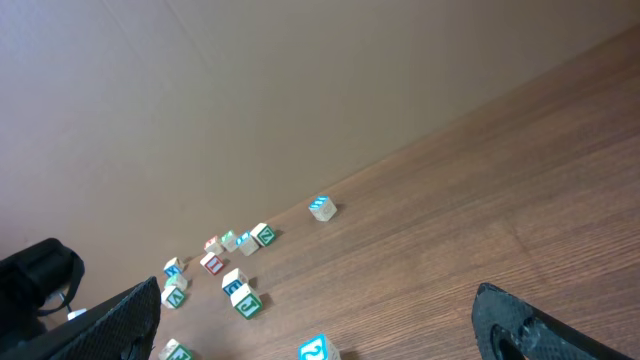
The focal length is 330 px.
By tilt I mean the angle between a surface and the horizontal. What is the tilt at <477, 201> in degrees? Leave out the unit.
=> 0
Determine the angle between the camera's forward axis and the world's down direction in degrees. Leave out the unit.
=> 69
